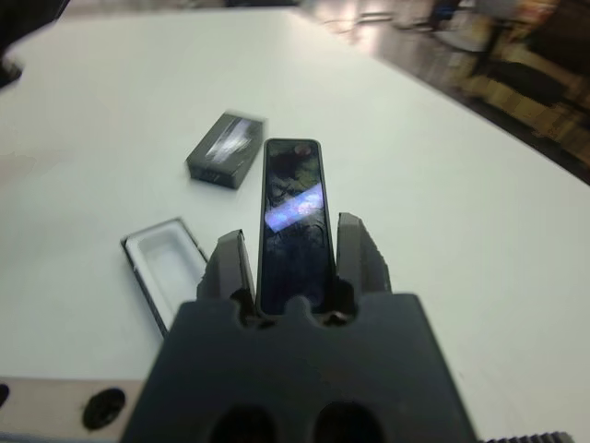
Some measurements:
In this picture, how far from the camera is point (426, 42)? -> The camera is 3.246 meters from point (426, 42).
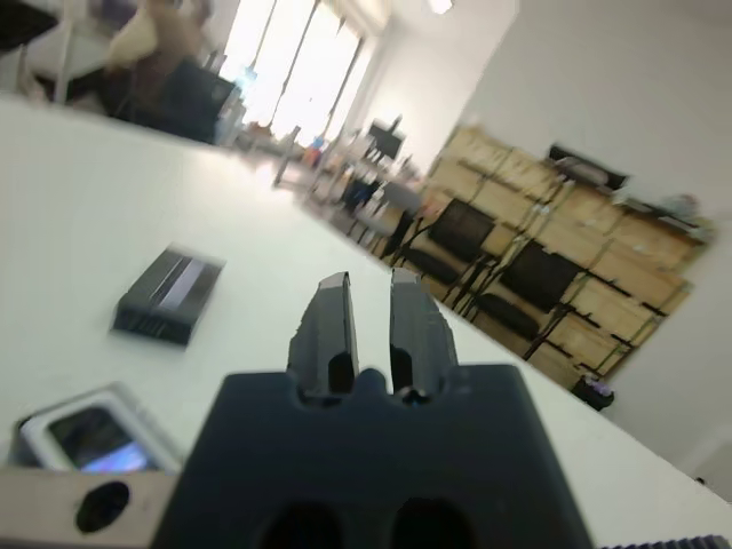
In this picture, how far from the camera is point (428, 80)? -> The camera is 4.168 meters from point (428, 80).
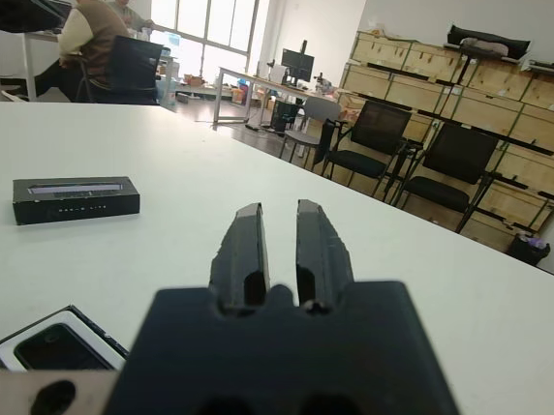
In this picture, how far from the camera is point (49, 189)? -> The camera is 0.319 meters from point (49, 189).
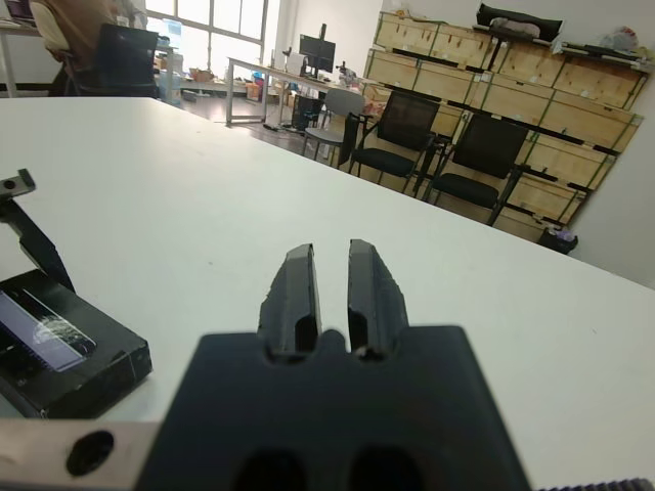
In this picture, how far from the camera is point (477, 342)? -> The camera is 0.289 meters from point (477, 342).
